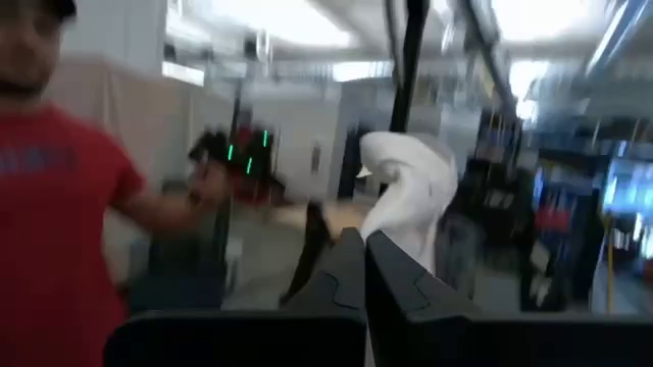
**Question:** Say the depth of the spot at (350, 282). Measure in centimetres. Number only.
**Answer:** 7.0

